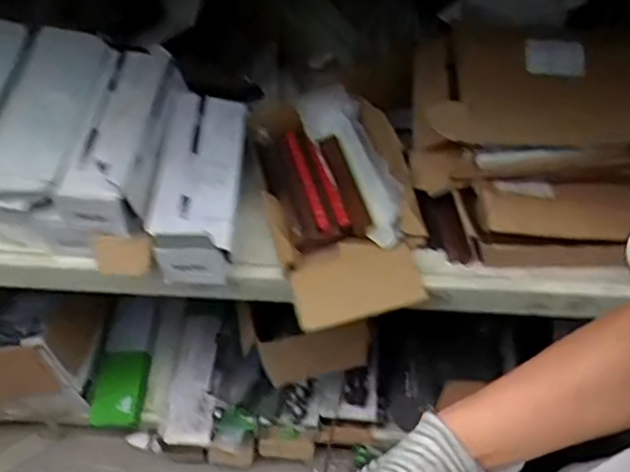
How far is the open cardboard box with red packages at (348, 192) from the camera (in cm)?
76.8
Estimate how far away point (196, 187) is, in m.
0.72
